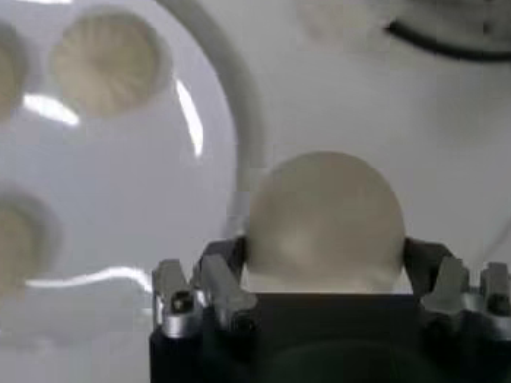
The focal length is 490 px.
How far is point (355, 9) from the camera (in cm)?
25.2
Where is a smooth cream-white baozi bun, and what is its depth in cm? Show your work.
Pixel: (107, 53)
Edge pixels: (52, 76), (158, 52)
Apparent size = sqrt((158 - 52)^2 + (76 - 52)^2) = 109 px
Actual size ≈ 8.3 cm
Distance = focal length * actual size / apparent size = 490 * 8.3 / 109 = 37.3 cm
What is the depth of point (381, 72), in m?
0.46
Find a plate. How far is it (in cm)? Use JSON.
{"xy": [126, 179], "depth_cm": 42.0}
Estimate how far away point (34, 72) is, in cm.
39.7
